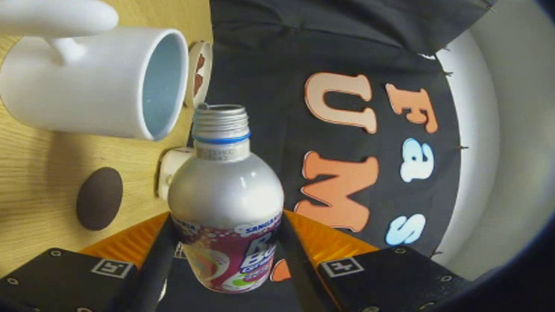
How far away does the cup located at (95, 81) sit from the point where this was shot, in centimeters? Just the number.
7.8

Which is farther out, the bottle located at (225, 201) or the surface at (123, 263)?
bottle located at (225, 201)

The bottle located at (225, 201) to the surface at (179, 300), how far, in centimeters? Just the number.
93.6

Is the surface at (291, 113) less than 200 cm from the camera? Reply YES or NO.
YES

